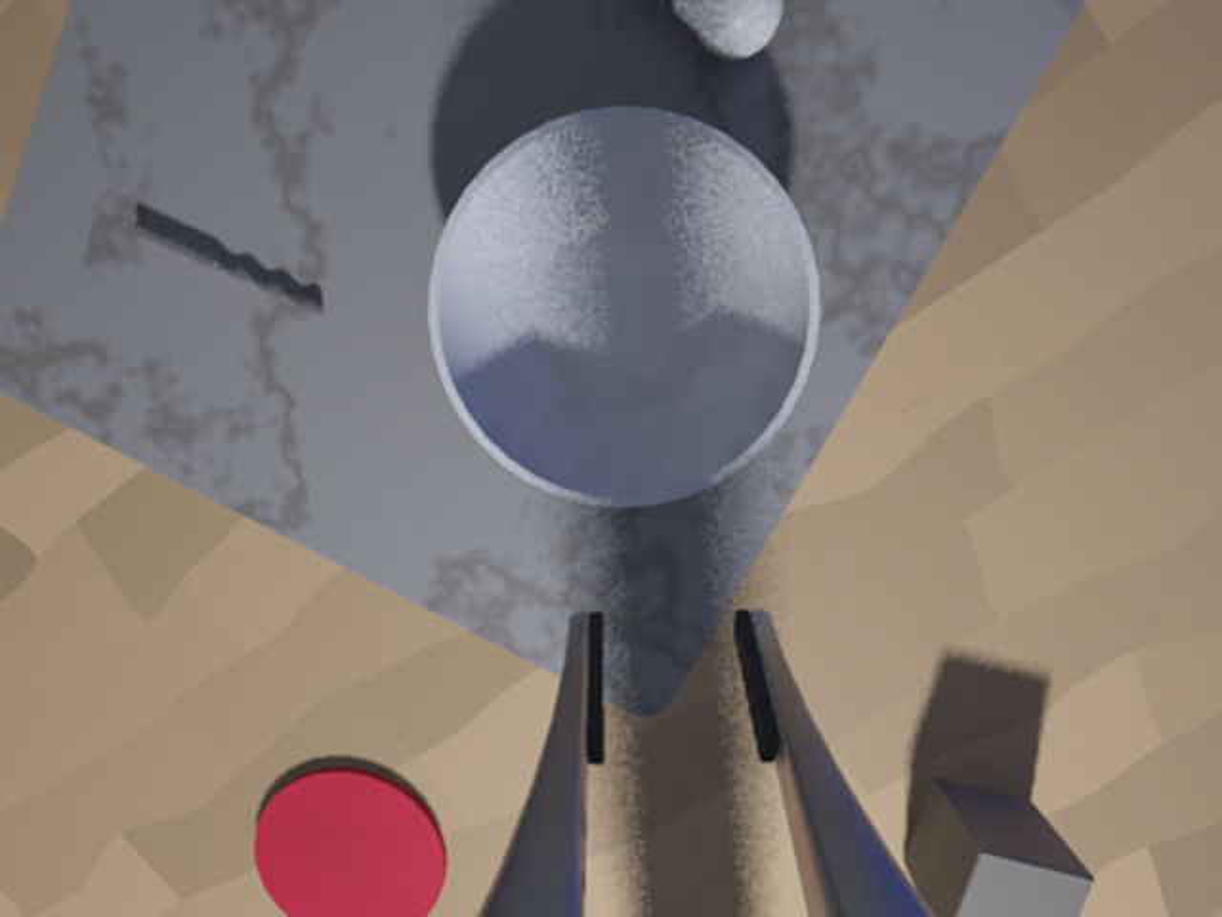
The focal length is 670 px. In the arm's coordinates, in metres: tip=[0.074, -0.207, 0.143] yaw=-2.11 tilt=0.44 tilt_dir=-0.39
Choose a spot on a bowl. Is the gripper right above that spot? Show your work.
Bowl: pixel (623, 306)
Spot straight below the gripper: (661, 482)
Error right in the image ≈ -0.013 m
Error up in the image ≈ 0.060 m
Image right, in the arm's axes = (cos(yaw), sin(yaw)) = (cos(-2.11), sin(-2.11)) = (-0.513, -0.858)
Image up, in the arm's axes = (-sin(yaw), cos(yaw)) = (0.858, -0.513)
Move = error right × image right + error up × image up = -0.013 × (-0.513, -0.858) + 0.060 × (0.858, -0.513) = (0.058, -0.020) m
Goal = tip + move = (0.074, -0.207) + (0.058, -0.020) = (0.132, -0.227) m
Length of the move = √(0.058² + (-0.020)²) = 0.061 m
Lined up (within 0.02 m)? 0.061 ≥ 0.02, so no
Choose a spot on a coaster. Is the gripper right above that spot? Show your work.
Coaster: pixel (350, 847)
Spot straight below the gripper: (661, 482)
Error right in the image ≈ -0.133 m
Error up in the image ≈ -0.168 m
Image right, in the arm's axes = (cos(yaw), sin(yaw)) = (cos(-2.11), sin(-2.11)) = (-0.513, -0.858)
Image up, in the arm's axes = (-sin(yaw), cos(yaw)) = (0.858, -0.513)
Move = error right × image right + error up × image up = -0.133 × (-0.513, -0.858) + (-0.168) × (0.858, -0.513) = (-0.076, 0.200) m
Goal = tip + move = (0.074, -0.207) + (-0.076, 0.200) = (-0.002, -0.007) m
Length of the move = √((-0.076)² + 0.200²) = 0.214 m
Lined up (within 0.02 m)? 0.214 ≥ 0.02, so no
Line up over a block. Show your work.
Block: pixel (991, 856)
Spot straight below the gripper: (661, 482)
Error right in the image ≈ 0.115 m
Error up in the image ≈ -0.130 m
Image right, in the arm's axes = (cos(yaw), sin(yaw)) = (cos(-2.11), sin(-2.11)) = (-0.513, -0.858)
Image up, in the arm's axes = (-sin(yaw), cos(yaw)) = (0.858, -0.513)
Move = error right × image right + error up × image up = 0.115 × (-0.513, -0.858) + (-0.130) × (0.858, -0.513) = (-0.171, -0.032) m
Goal = tip + move = (0.074, -0.207) + (-0.171, -0.032) = (-0.097, -0.239) m
Length of the move = √((-0.171)² + (-0.032)²) = 0.174 m
Lined up already (within 0.02 m)? 0.174 ≥ 0.02, so no
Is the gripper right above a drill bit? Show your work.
Drill bit: pixel (220, 264)
Spot straight below the gripper: (661, 482)
Error right in the image ≈ -0.163 m
Error up in the image ≈ 0.076 m
Image right, in the arm's axes = (cos(yaw), sin(yaw)) = (cos(-2.11), sin(-2.11)) = (-0.513, -0.858)
Image up, in the arm's axes = (-sin(yaw), cos(yaw)) = (0.858, -0.513)
Move = error right × image right + error up × image up = -0.163 × (-0.513, -0.858) + 0.076 × (0.858, -0.513) = (0.149, 0.101) m
Goal = tip + move = (0.074, -0.207) + (0.149, 0.101) = (0.223, -0.106) m
Length of the move = √(0.149² + 0.101²) = 0.180 m
Lined up (within 0.02 m)? 0.180 ≥ 0.02, so no
